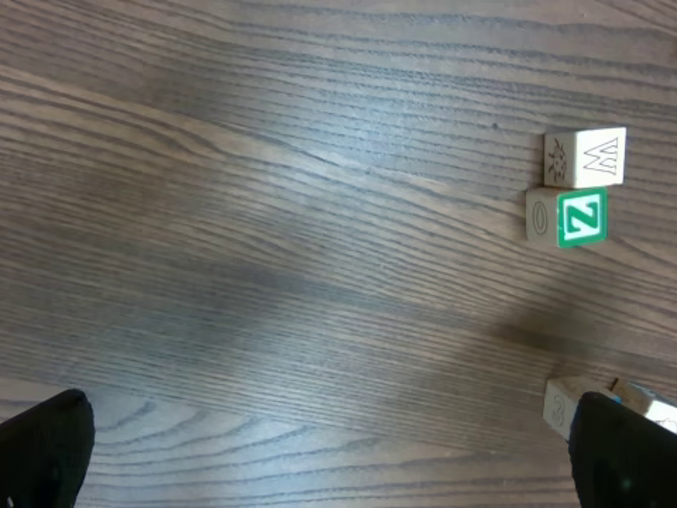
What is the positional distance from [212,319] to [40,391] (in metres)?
0.103

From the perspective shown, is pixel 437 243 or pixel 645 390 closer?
pixel 437 243

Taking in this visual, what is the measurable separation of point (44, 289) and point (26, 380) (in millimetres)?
54

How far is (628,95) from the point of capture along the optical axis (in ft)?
0.908

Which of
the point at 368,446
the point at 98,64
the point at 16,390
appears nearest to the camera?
the point at 98,64

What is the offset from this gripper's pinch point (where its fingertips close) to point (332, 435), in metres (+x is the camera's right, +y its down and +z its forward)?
(0.000, 0.080, 0.193)

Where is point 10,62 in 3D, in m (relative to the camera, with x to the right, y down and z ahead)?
(-0.158, -0.092, 0.214)

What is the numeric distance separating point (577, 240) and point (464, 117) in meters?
0.093

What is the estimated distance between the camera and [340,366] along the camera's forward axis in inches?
10.99

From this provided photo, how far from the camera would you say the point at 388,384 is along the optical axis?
0.945 feet

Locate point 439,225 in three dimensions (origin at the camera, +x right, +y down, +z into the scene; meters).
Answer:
(0.059, -0.017, 0.271)

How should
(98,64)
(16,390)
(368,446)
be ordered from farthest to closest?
(368,446) → (16,390) → (98,64)

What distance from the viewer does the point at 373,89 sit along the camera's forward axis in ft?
0.815

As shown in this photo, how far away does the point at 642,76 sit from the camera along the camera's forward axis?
0.276m

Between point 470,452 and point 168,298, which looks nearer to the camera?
point 168,298

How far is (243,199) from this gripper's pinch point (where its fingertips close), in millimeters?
172

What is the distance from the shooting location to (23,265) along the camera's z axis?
23.3 centimetres

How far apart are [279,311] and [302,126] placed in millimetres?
104

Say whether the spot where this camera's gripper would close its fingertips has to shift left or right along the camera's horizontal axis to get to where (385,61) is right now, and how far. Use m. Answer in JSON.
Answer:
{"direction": "right", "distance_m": 0.029}

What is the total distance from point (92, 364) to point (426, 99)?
0.780ft

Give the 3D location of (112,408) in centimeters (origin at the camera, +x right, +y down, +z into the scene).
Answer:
(-13.0, 8.9, 25.8)

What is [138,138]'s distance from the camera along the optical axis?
0.759 feet

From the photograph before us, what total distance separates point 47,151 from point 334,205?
5.91 inches

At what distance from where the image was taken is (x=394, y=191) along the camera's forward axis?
26.2cm

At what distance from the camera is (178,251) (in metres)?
0.247

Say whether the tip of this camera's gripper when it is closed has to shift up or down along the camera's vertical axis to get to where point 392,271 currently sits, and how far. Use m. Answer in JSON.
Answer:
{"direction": "up", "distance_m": 0.023}

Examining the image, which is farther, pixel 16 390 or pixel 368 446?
pixel 368 446
